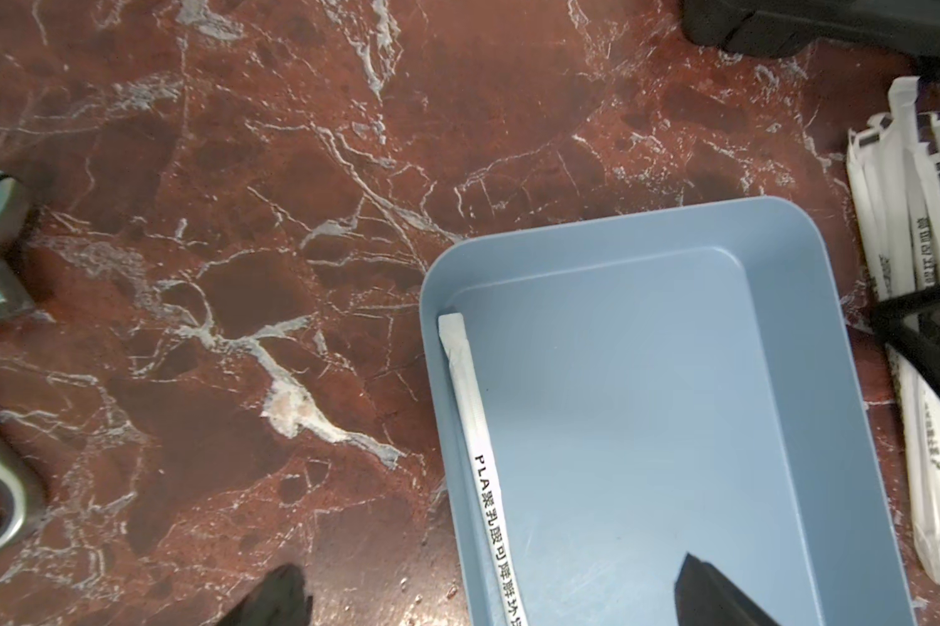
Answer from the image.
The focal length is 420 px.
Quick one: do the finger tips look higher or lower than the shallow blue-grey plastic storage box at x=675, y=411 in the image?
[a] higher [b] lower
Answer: [b]
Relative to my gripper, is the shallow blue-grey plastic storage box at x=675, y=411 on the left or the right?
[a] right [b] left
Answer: [a]
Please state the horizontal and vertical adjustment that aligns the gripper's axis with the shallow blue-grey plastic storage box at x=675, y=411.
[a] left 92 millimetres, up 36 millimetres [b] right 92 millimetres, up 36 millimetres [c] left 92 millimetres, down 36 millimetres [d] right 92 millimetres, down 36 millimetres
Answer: [d]
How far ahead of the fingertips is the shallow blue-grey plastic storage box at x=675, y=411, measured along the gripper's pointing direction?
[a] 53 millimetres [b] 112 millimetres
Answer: [b]
